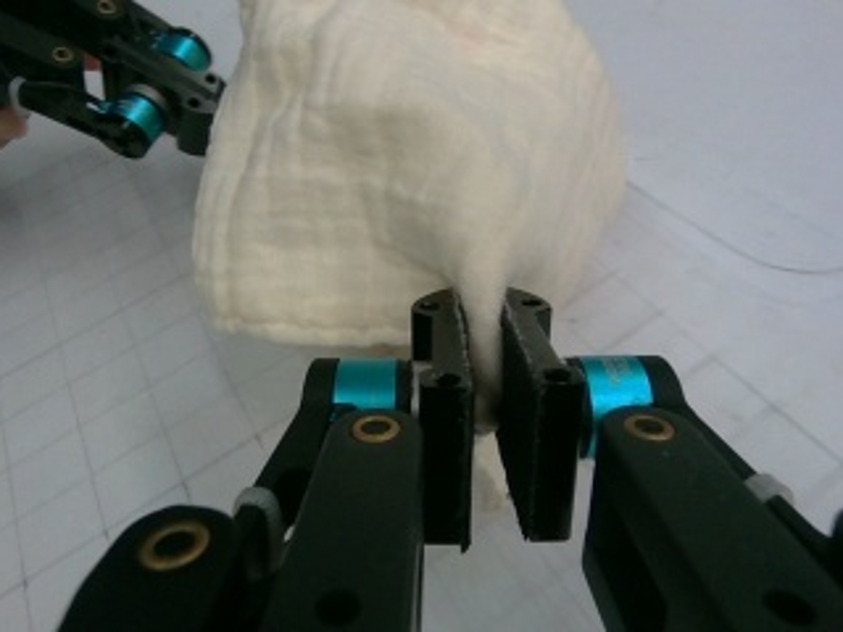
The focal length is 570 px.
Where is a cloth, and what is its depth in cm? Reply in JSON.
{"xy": [414, 172], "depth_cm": 10.9}
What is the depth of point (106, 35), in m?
0.179
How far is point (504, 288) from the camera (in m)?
0.109
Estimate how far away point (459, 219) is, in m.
0.105
